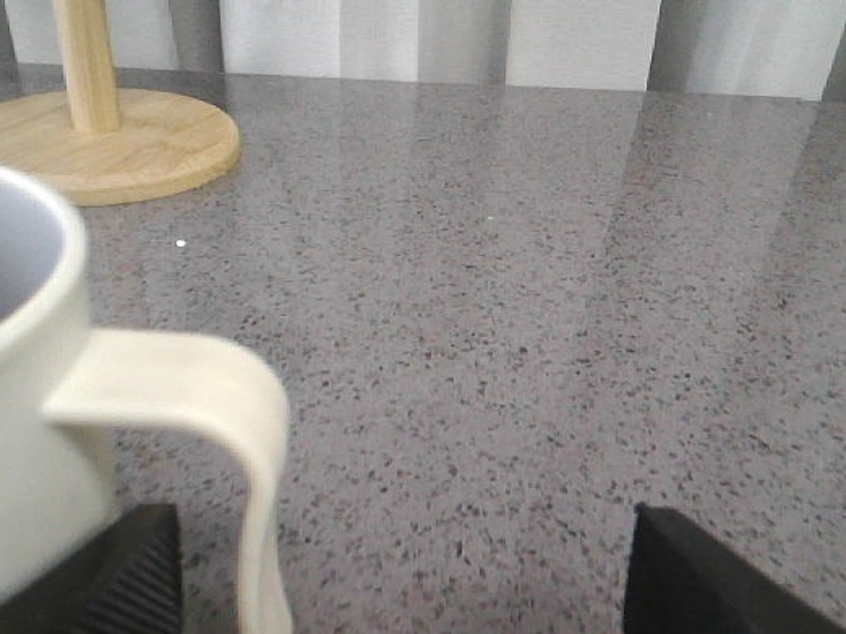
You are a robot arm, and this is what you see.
Q1. Relative to the wooden mug tree at (109, 145), is a leftward gripper move in the camera view a move away from or toward it?
A: toward
B: away from
A1. A: toward

Q2. Applying a synthetic depth-of-field filter focused right near the lens, which would lose less detail, the wooden mug tree at (109, 145) or the cup at (12, 389)?
A: the cup
B: the wooden mug tree
A2. A: the cup

Q3. To separate the wooden mug tree at (109, 145) from the gripper, is it good advice to move the wooden mug tree at (109, 145) toward the camera image's left?
A: yes
B: no
A3. A: yes

